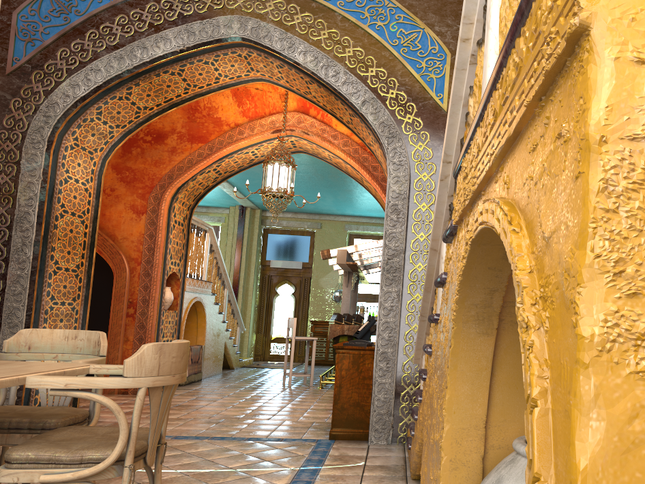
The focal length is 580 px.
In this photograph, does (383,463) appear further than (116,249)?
No

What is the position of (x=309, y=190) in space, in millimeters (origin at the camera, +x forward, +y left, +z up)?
(14773, 298, 1247)

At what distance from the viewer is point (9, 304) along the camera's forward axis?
22.4ft

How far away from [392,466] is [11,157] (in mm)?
5211

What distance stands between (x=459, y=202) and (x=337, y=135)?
26.5 feet

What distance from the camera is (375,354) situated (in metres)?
6.39

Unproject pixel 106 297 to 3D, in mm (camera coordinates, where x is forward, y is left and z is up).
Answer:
(11017, 3578, -982)

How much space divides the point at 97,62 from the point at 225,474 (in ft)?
15.2

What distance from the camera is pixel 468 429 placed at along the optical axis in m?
2.07

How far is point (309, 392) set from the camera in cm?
1053

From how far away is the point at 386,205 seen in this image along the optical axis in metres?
6.51

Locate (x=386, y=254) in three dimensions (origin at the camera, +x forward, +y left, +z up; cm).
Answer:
(645, -70, -14)

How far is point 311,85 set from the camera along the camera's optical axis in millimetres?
7305

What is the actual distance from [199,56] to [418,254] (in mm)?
3389

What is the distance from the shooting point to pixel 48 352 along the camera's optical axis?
14.6ft

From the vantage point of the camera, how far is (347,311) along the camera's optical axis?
12.2 metres

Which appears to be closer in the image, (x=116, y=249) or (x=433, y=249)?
(x=433, y=249)

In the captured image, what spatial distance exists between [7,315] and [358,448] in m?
3.86

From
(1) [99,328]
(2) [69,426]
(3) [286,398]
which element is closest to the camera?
(2) [69,426]

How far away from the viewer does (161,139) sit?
1042 cm

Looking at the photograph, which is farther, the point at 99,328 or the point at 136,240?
the point at 99,328

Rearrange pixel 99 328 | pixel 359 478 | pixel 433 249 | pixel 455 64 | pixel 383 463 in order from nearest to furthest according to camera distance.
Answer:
pixel 455 64 < pixel 433 249 < pixel 359 478 < pixel 383 463 < pixel 99 328

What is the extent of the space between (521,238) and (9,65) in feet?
24.4
